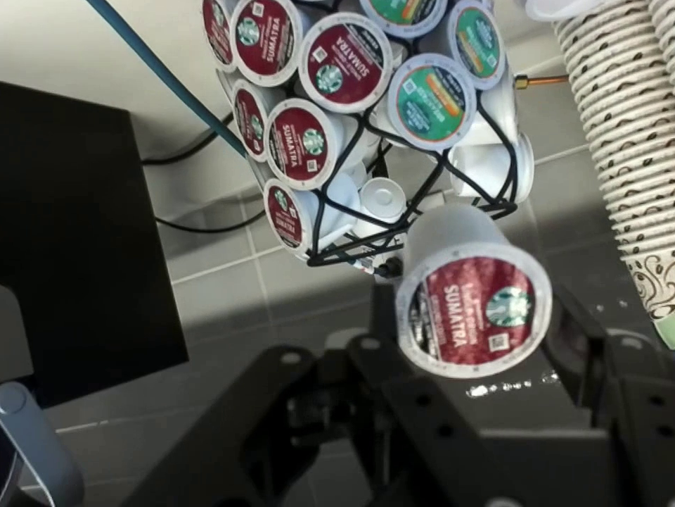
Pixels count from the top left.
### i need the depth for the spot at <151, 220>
66.4 centimeters

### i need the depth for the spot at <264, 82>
30.1 centimeters

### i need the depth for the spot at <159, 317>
63.2 centimeters

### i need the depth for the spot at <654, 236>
40.3 centimeters

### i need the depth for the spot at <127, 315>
59.6 centimeters

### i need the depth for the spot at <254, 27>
29.5 centimeters

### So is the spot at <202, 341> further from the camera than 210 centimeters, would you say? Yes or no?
no

